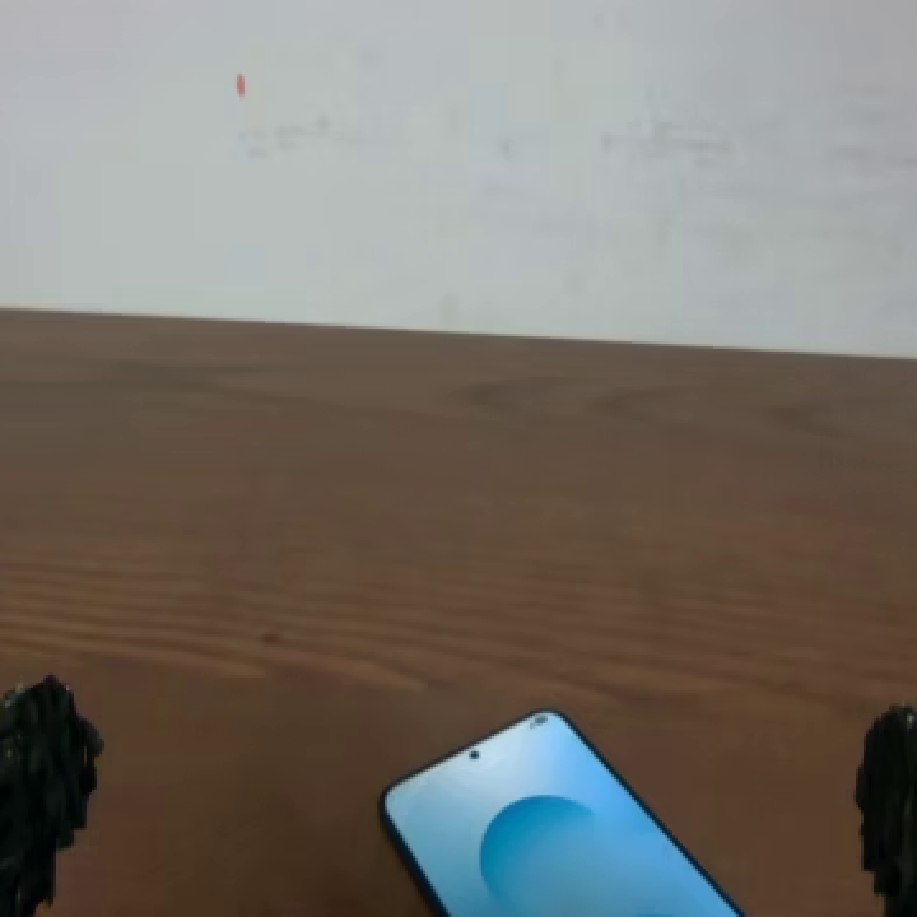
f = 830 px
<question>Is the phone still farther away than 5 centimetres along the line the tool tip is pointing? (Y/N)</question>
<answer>Y</answer>
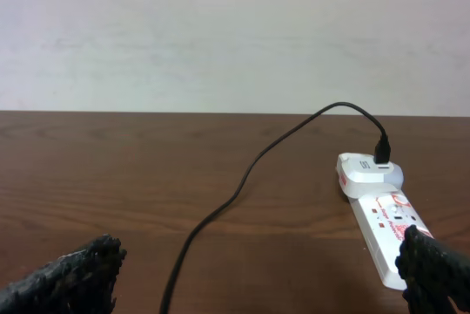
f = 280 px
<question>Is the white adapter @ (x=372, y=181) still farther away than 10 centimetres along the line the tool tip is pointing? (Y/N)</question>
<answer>Y</answer>
